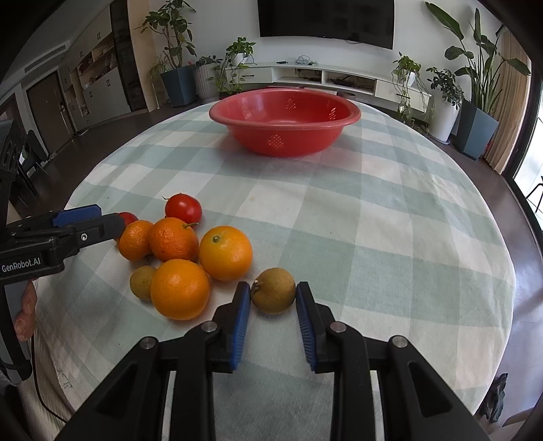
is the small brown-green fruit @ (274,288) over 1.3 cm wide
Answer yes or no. Yes.
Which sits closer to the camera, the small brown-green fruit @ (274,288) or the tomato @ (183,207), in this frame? The small brown-green fruit.
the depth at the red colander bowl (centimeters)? 18.7 cm.
